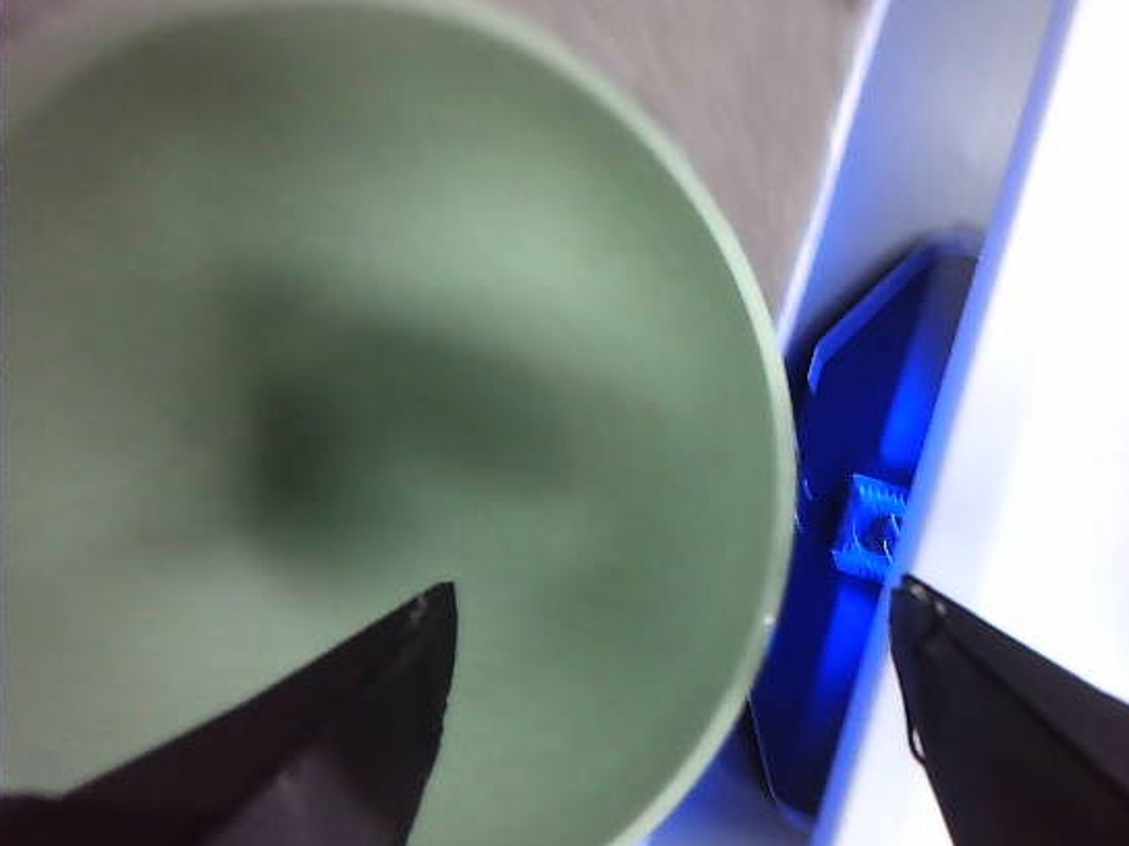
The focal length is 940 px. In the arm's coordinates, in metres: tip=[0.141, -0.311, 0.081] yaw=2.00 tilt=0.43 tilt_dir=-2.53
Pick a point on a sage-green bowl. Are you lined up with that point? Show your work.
Sage-green bowl: at (376, 314)
Going straight down, the gripper lands at: (693, 580)
Error right in the picture ≈ -0.071 m
Error up in the picture ≈ 0.056 m
Picture right, in the arm's axes = (cos(yaw), sin(yaw)) = (cos(2.00), sin(2.00)) = (-0.416, 0.909)
Picture up, in the arm's axes = (-sin(yaw), cos(yaw)) = (-0.909, -0.416)
Move = error right * picture right + error up * picture up = -0.071 * (-0.416, 0.909) + 0.056 * (-0.909, -0.416) = (-0.021, -0.088) m
Target = tip + move = (0.141, -0.311) + (-0.021, -0.088) = (0.120, -0.399) m
Length of the move = sqrt((-0.021)^2 + (-0.088)^2) = 0.090 m
Lined up (within 0.02 m)? 0.090 >= 0.02, so no
